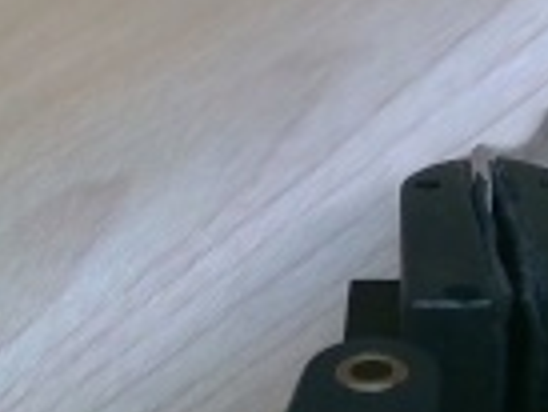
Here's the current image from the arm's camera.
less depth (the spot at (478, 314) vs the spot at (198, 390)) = the spot at (478, 314)
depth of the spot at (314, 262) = 120 millimeters
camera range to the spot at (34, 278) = 125 millimeters
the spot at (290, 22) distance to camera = 132 millimeters
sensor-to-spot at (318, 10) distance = 132 millimeters
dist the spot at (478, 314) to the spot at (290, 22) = 69 millimeters
